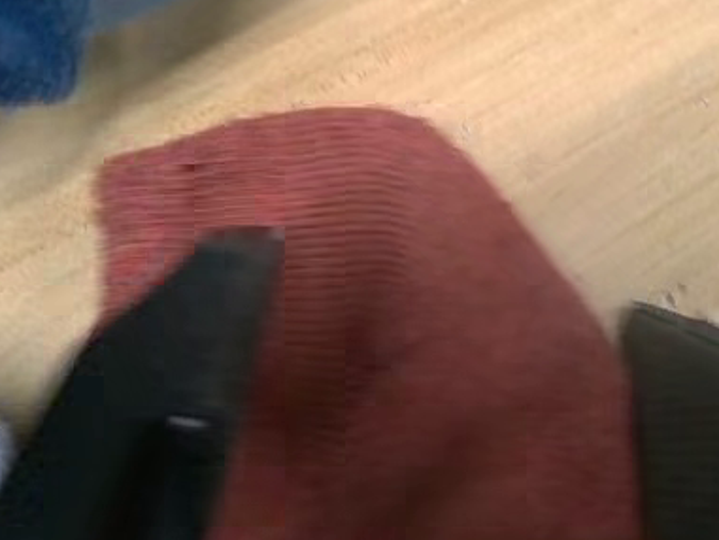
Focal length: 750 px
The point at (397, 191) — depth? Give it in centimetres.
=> The camera is 11.8cm from the point at (397, 191).
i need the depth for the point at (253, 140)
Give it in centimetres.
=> It's 12.6cm away.
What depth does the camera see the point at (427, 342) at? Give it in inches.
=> Estimated at 4.1in.
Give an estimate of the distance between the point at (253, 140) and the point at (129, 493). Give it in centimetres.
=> Around 7.3cm, point to point.
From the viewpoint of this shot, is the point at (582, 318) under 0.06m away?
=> No
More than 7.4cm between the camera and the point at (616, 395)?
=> Yes
